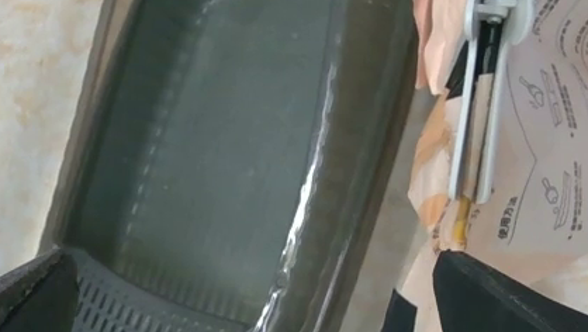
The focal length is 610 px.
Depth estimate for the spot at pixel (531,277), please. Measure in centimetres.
Somewhere near 27.3 centimetres.

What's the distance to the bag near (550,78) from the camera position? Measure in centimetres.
That's 26.6 centimetres.

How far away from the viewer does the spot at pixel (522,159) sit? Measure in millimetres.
About 245 millimetres.

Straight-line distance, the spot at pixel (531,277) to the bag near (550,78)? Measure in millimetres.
approx 88 millimetres

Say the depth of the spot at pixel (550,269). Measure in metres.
0.274 metres, roughly.

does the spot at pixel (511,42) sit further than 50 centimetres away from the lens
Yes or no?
No

